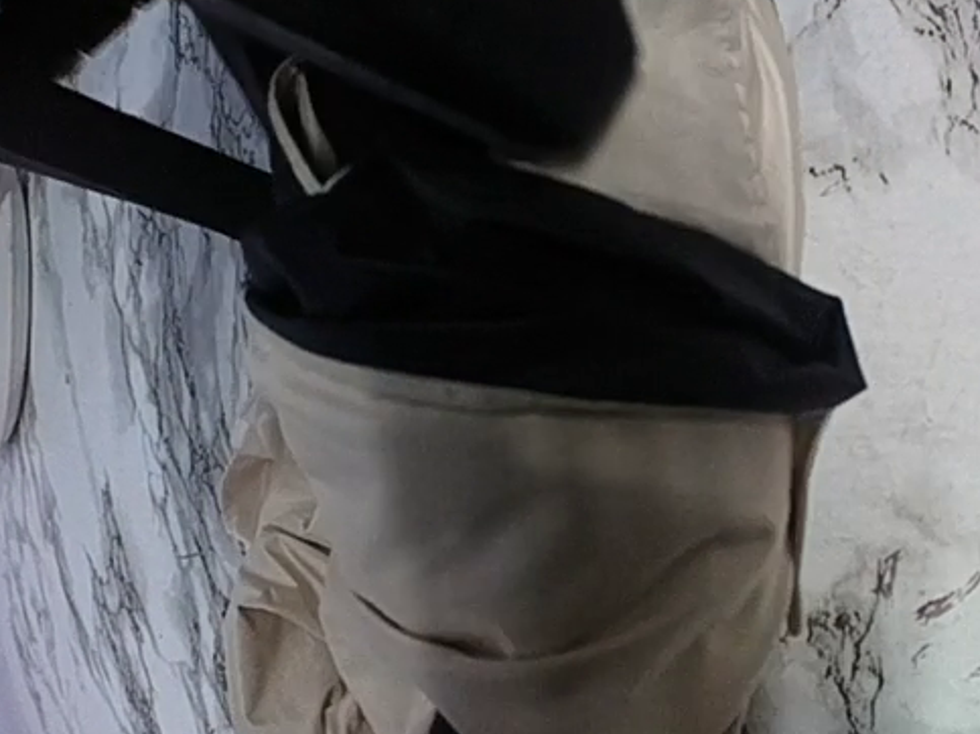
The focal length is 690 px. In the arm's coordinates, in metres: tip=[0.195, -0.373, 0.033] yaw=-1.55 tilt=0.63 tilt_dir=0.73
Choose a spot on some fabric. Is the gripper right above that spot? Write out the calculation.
Fabric: pixel (556, 572)
Spot straight below the gripper: (652, 601)
Offset right in the picture ≈ 0.016 m (measured in the arm's xy plane; from this camera angle, the point appears left of the landing spot)
Offset up in the picture ≈ 0.030 m
Picture right, in the arm's axes = (cos(yaw), sin(yaw)) = (cos(-1.55), sin(-1.55)) = (0.021, -1.000)
Picture up, in the arm's axes = (-sin(yaw), cos(yaw)) = (1.000, 0.021)
Move = offset right · picture right + offset up · picture up = 0.016 · (0.021, -1.000) + 0.030 · (1.000, 0.021) = (0.030, -0.015) m
Goal = tip + move = (0.195, -0.373) + (0.030, -0.015) = (0.225, -0.388) m
Distance to move = √(0.030² + (-0.015)²) = 0.034 m
Lined up (within 0.02 m)? 0.034 ≥ 0.02, so no
